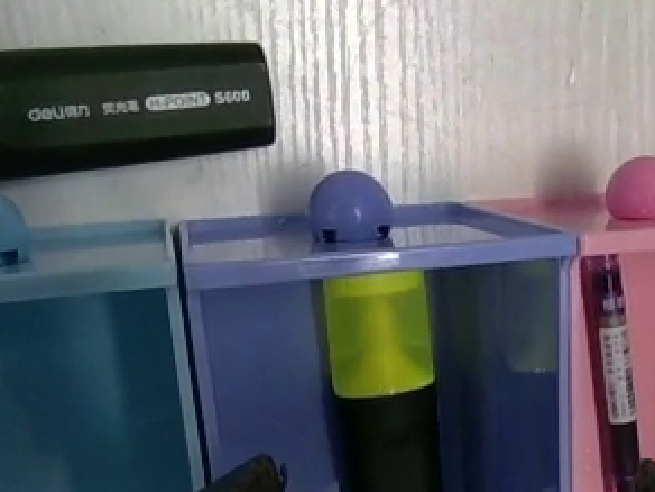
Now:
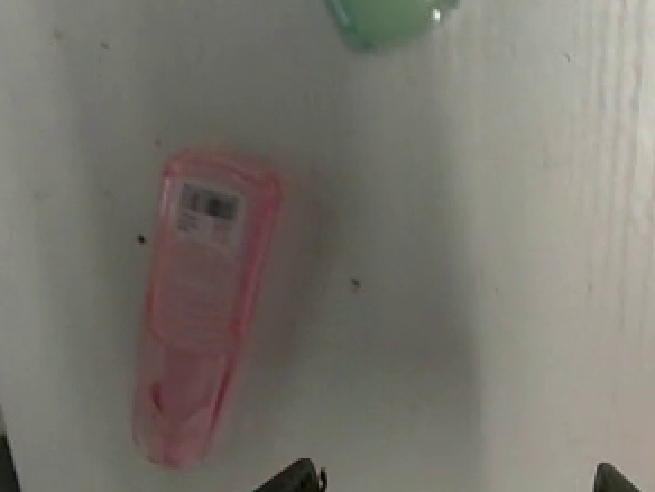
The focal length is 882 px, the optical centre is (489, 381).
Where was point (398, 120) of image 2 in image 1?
out of view
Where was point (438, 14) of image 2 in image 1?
out of view
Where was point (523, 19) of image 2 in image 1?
out of view
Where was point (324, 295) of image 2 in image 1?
out of view
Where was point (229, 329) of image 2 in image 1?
out of view
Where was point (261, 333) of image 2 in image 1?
out of view
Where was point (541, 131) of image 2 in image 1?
out of view
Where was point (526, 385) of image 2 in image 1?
out of view
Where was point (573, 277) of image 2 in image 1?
out of view
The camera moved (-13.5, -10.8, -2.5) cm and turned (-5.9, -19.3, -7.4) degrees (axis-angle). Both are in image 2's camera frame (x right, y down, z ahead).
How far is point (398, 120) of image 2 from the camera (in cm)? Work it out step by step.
In image 1: out of view, so can't triangulate
Depth by eye ≈ 20.7 cm
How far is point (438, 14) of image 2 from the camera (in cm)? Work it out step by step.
In image 1: out of view, so can't triangulate
Depth by eye ≈ 19.1 cm
